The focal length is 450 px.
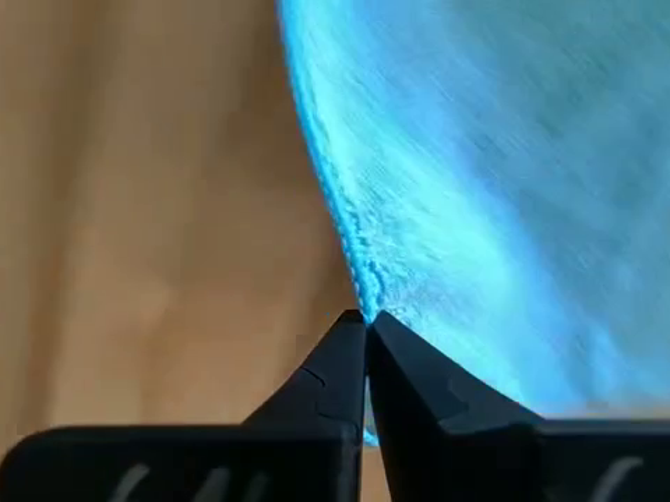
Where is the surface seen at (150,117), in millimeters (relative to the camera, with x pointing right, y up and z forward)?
(-56, 41, 139)

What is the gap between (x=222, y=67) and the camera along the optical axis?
5.32 inches

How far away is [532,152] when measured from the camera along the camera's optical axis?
0.479 feet

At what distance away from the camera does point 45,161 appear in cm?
14.1

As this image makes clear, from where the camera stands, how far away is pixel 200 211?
0.15 metres

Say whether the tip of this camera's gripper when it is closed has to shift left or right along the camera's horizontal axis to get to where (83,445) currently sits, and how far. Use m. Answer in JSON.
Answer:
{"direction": "left", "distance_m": 0.028}

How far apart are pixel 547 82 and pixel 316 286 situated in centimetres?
10.0

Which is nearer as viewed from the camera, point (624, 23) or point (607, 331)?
point (624, 23)

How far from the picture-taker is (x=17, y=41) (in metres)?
0.13

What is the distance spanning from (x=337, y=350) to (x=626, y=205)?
0.13 m

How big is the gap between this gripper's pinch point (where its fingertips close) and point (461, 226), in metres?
0.06

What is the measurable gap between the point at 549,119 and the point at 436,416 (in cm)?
11.6

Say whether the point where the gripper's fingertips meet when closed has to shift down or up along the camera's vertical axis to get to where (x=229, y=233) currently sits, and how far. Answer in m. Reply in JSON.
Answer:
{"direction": "up", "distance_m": 0.025}

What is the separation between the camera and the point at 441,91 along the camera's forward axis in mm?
135

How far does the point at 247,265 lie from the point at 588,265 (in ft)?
0.39

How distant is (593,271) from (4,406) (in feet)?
0.76

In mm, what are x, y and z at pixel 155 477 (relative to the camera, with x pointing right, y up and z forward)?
(-15, -19, 37)

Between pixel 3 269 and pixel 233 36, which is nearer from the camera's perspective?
pixel 233 36

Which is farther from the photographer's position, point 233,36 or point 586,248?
point 586,248

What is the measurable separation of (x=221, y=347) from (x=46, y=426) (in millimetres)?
83

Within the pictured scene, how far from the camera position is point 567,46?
0.14 m

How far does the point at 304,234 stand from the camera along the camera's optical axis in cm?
16.0

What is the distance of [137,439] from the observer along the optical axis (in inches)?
1.41

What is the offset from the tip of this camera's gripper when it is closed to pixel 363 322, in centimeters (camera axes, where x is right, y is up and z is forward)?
(-0.2, 0.4, -1.1)

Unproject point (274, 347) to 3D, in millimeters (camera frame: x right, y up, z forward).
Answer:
(-24, -38, 179)
